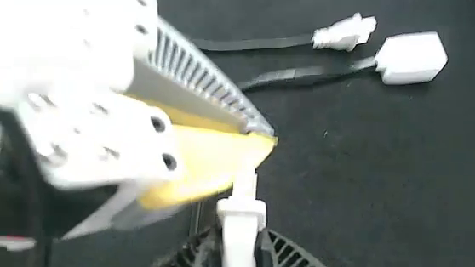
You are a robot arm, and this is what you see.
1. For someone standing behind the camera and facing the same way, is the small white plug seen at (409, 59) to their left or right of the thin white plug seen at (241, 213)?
right
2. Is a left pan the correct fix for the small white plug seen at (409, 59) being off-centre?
no
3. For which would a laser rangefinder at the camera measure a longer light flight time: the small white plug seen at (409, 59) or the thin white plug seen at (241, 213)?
the small white plug
